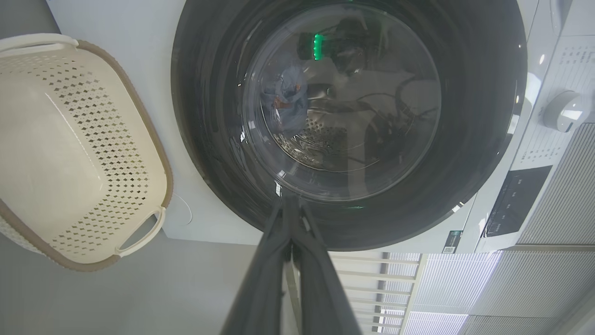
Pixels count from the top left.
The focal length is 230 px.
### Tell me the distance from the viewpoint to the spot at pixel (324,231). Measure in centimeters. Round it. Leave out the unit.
39

